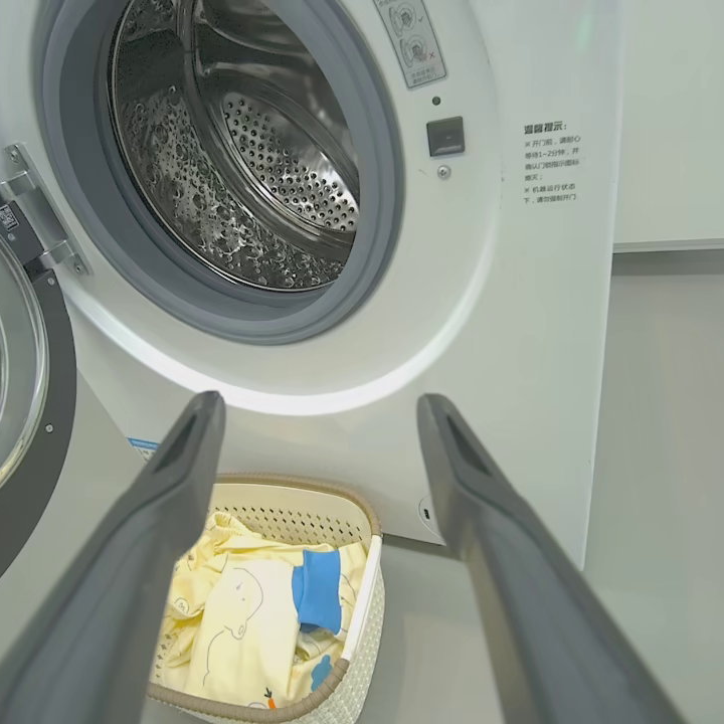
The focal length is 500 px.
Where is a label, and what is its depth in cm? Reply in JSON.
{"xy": [554, 144], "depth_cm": 25.5}
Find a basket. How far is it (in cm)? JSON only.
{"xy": [304, 511], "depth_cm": 52.3}
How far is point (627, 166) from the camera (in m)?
0.735
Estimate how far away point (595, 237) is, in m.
0.275
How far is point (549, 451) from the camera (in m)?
0.386
